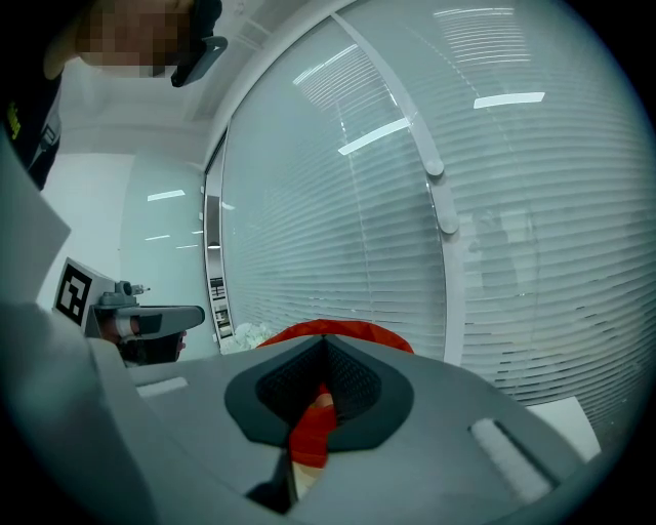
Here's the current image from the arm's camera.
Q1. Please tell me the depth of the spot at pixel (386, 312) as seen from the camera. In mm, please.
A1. 295 millimeters

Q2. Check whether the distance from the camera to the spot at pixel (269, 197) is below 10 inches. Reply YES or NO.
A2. NO

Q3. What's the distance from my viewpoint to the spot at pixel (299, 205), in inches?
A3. 16.9 inches

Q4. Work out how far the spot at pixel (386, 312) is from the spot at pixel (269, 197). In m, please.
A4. 0.530 meters

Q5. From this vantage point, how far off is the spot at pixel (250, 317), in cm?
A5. 68.7 centimeters

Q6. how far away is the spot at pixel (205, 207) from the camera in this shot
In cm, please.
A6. 147.3 centimeters

